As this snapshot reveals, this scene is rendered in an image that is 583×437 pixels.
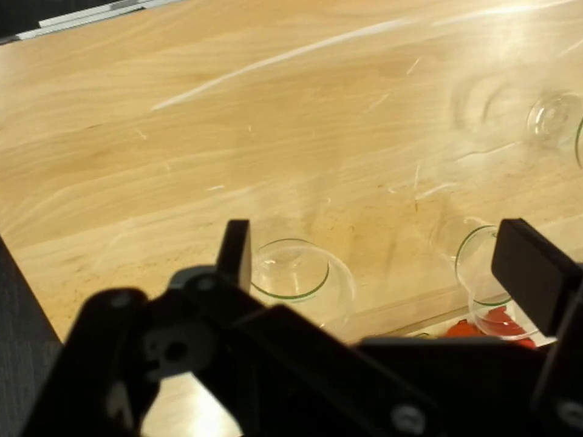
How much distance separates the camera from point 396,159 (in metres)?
0.414

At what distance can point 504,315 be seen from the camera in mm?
490

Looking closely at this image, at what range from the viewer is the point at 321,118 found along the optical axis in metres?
0.400

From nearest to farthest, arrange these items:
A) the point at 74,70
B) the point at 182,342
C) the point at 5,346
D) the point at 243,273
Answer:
the point at 182,342 → the point at 243,273 → the point at 74,70 → the point at 5,346

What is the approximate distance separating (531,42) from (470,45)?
58mm

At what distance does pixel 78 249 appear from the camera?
1.360ft

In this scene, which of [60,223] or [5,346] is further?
[5,346]

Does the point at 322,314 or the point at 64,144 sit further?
the point at 322,314

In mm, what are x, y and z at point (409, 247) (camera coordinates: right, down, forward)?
(118, 29, 442)

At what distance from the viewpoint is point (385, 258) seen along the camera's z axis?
442mm

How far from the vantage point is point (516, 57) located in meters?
0.405

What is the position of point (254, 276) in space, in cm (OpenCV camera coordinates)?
(-3.6, 5.6, 43.4)

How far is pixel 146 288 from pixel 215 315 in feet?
1.163

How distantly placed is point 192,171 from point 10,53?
0.167 m

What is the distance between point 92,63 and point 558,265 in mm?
369

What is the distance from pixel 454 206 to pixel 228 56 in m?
0.253

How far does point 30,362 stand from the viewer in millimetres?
1488

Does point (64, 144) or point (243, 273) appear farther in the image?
point (64, 144)

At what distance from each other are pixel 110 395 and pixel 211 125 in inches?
13.29

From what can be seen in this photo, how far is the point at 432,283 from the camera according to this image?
1.498 feet

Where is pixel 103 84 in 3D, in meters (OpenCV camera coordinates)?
(-0.157, -0.112, 0.375)

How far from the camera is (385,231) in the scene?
43.3cm

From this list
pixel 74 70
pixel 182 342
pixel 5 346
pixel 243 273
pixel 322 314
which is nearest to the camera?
pixel 182 342
